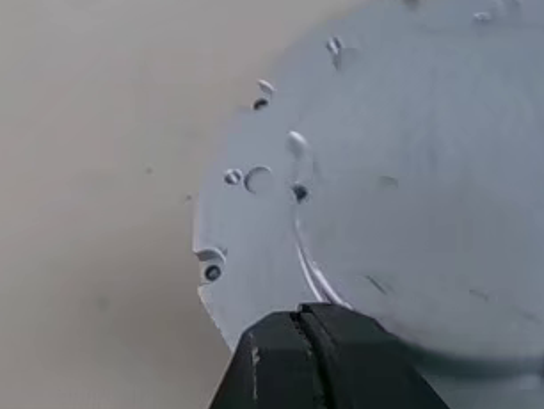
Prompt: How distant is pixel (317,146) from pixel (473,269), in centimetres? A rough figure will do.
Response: 3 cm.

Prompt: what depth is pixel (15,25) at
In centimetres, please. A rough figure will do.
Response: 18 cm.

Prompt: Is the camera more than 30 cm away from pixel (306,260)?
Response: No.

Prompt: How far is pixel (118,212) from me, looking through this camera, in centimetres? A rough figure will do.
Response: 15 cm.

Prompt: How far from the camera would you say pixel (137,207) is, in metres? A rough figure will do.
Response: 0.15 m.

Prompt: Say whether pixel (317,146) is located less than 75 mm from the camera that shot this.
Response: No.

